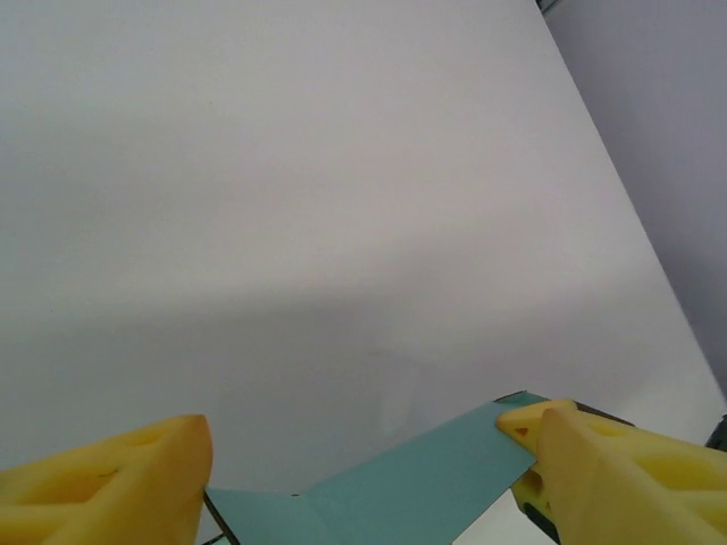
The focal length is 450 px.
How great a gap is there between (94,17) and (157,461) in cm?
32.1

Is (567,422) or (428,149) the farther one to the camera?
(428,149)

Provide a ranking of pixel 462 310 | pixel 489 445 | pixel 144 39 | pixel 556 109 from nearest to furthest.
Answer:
1. pixel 489 445
2. pixel 144 39
3. pixel 462 310
4. pixel 556 109

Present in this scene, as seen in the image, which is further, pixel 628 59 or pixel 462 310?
pixel 628 59

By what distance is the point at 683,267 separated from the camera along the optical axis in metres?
0.629

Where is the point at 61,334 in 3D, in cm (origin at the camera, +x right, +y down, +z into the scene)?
(-15.4, 3.2, 22.7)

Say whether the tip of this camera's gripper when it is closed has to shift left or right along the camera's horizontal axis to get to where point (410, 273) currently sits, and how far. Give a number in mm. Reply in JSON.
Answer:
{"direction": "right", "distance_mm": 40}

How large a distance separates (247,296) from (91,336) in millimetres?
90

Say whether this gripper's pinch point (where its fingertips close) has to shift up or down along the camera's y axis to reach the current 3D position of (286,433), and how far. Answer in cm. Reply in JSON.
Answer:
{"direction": "down", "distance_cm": 6.5}

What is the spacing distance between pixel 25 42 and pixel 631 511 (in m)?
0.349

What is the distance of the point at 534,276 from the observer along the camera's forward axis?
463 millimetres

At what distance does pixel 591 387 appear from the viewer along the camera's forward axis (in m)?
0.460

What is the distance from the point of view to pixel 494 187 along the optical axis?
18.57 inches

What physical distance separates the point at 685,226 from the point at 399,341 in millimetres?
517

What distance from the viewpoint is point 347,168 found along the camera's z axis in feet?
1.201

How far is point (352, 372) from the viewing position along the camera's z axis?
0.314 meters

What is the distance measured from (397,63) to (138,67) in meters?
0.248

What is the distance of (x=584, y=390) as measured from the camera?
451 millimetres

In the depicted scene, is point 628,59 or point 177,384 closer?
point 177,384

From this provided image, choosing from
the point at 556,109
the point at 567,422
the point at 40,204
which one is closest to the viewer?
the point at 567,422

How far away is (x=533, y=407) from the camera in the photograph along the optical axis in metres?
0.180

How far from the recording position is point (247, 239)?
0.299 m

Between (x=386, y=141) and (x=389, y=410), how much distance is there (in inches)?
9.14

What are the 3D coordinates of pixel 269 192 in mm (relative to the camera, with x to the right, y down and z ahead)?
(-65, -57, 319)

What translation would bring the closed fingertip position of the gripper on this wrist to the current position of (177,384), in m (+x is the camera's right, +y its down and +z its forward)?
(-0.105, 0.029, 0.157)

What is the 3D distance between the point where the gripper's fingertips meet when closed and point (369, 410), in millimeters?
228

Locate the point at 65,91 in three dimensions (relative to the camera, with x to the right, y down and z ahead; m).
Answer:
(-0.176, -0.108, 0.263)
